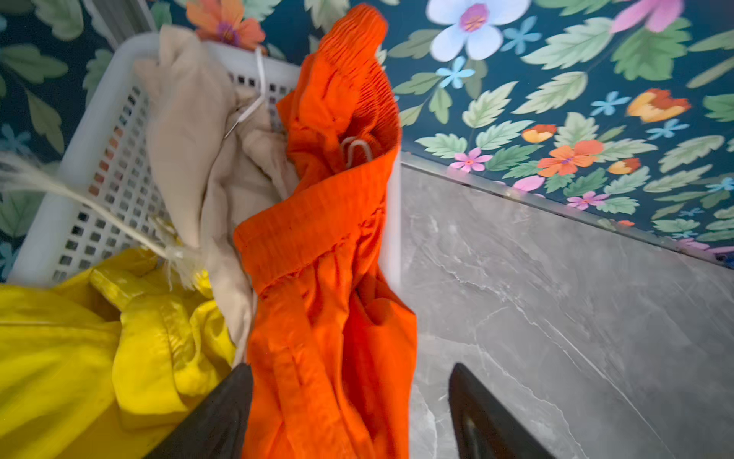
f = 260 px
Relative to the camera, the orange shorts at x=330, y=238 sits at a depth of 19.9 cm.
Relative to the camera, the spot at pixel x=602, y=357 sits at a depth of 39.1 cm.
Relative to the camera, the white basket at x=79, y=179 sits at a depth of 19.1 cm.
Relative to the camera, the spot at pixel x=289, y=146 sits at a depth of 26.8 cm.
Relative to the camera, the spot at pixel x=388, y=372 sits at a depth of 17.1 cm.
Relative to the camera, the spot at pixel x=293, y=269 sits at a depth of 17.6 cm.
